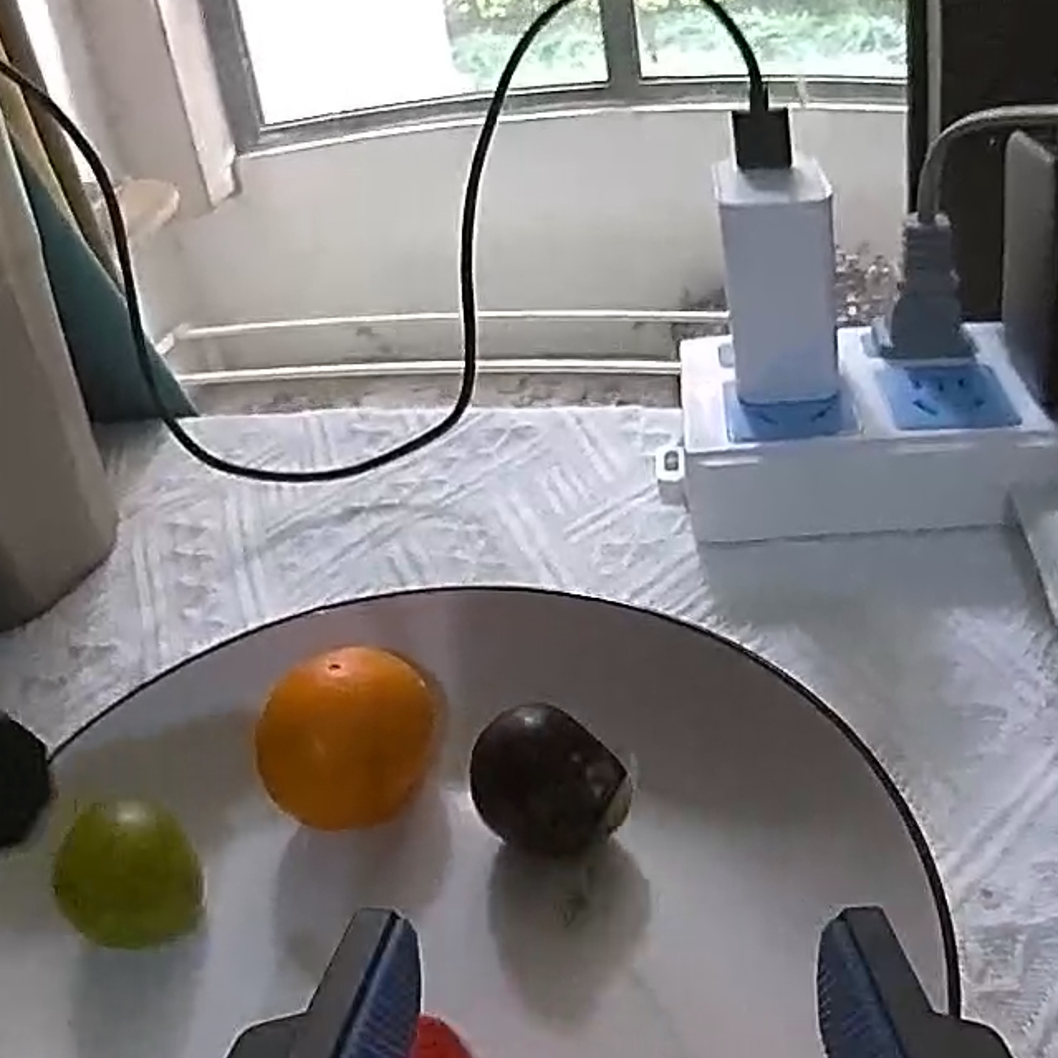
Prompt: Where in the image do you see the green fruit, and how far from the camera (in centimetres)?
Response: x=131, y=875, 17 centimetres

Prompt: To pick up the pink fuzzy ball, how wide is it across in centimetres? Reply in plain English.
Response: I can't tell, because I don't see any pink fuzzy ball.

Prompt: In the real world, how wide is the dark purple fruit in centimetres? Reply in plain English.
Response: roughly 3 centimetres

